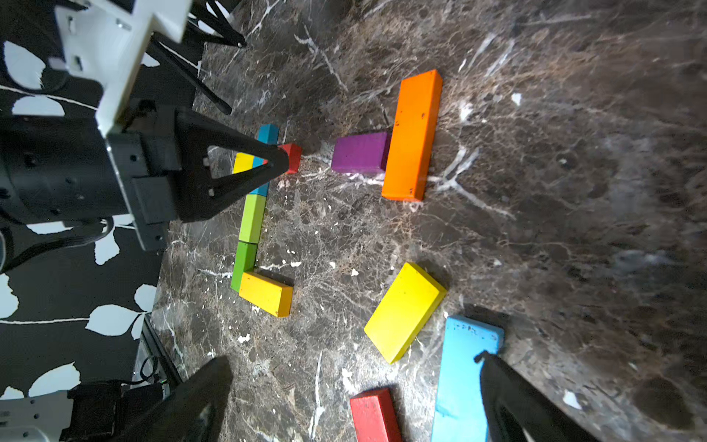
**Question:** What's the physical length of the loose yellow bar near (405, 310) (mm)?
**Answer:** 63 mm.

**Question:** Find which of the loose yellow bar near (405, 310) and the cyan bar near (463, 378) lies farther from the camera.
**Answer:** The loose yellow bar.

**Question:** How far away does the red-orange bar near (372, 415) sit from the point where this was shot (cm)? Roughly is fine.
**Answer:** 17 cm.

